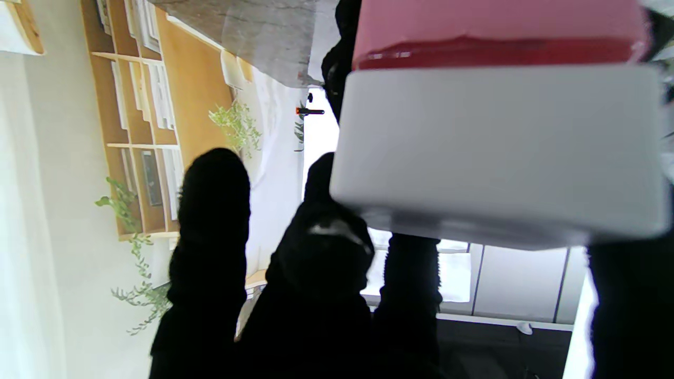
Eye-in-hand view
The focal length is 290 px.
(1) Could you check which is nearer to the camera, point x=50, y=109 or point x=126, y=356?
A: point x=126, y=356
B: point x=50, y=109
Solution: B
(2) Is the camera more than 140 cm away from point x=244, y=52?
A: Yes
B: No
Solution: B
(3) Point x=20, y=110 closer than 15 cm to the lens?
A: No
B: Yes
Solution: A
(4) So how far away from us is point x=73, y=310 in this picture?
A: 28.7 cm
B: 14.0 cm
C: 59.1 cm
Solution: A
